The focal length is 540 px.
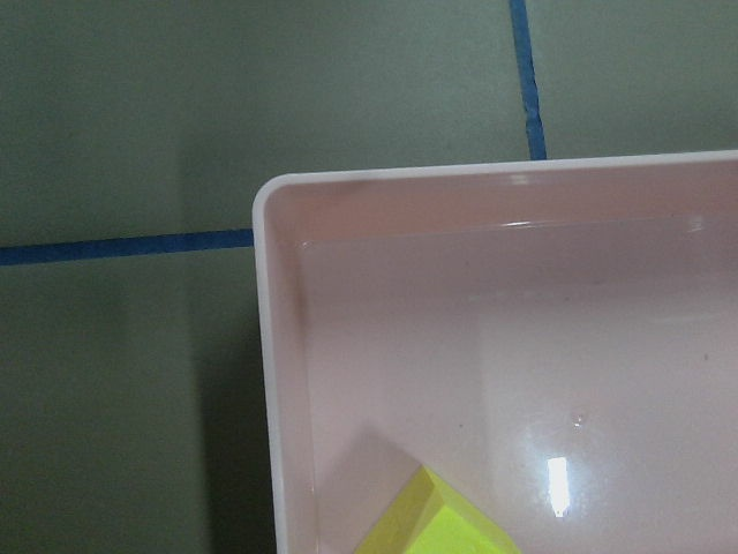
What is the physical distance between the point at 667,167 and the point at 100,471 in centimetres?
31.6

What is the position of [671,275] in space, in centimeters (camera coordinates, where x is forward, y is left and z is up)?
(31.8, -17.9, 0.3)

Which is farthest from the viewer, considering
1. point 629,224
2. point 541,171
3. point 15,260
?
point 629,224

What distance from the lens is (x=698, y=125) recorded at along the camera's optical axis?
13.03 inches

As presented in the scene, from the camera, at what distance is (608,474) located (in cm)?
30.4

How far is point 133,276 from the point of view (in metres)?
0.30

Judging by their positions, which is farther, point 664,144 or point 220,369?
point 664,144

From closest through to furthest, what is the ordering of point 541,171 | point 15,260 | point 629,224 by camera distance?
1. point 541,171
2. point 15,260
3. point 629,224

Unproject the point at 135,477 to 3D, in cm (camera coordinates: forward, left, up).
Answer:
(29.0, 12.6, -10.6)

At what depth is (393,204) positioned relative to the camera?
0.25 m

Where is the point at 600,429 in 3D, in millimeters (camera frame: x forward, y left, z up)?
(306, -132, -86)

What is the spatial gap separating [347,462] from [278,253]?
12.5cm

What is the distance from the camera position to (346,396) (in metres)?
0.30

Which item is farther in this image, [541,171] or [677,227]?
[677,227]

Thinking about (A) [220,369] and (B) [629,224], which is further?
(B) [629,224]

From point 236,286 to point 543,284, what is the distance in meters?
0.18

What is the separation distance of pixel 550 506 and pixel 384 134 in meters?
0.23

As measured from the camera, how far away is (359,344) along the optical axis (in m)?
0.30

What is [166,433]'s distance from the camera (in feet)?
0.96

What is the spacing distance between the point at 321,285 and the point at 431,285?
0.207 ft

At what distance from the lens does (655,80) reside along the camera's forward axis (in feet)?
1.09

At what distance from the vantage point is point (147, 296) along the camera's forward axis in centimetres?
29.8

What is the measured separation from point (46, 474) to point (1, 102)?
0.21 m
